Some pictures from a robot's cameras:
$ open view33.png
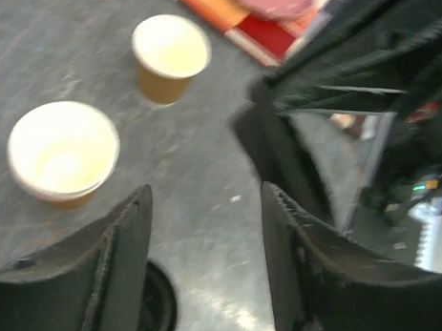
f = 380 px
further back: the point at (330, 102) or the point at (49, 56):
The point at (49, 56).
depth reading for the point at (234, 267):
44 centimeters.
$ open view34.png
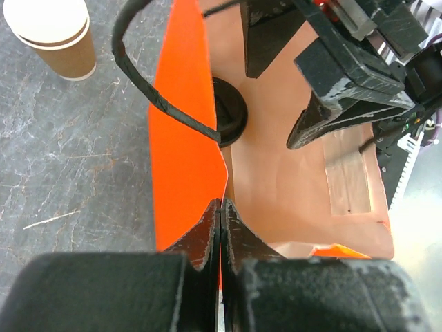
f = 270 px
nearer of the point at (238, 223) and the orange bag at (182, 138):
The point at (238, 223).
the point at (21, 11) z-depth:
31 centimeters.
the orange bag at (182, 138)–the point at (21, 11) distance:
27 centimeters.
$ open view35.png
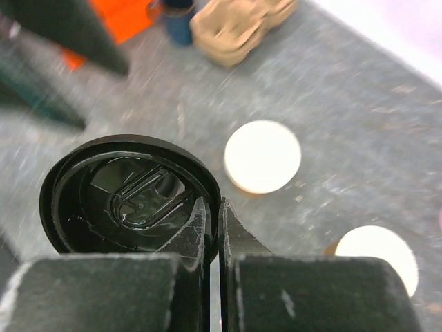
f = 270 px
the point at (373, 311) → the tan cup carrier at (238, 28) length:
52 centimeters.
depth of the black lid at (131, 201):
15 centimeters.
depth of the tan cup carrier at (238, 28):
48 centimeters.
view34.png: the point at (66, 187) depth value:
37 centimeters.
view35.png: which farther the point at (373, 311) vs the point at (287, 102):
The point at (287, 102).
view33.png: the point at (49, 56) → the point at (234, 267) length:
35 centimeters.
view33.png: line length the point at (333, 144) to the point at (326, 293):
53 centimeters.
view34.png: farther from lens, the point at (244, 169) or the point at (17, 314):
The point at (244, 169).
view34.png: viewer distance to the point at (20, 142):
37 centimeters.
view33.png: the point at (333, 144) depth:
57 centimeters.
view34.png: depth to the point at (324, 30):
11 centimeters.
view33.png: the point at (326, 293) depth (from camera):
7 centimeters.
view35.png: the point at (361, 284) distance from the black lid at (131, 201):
14 centimeters.
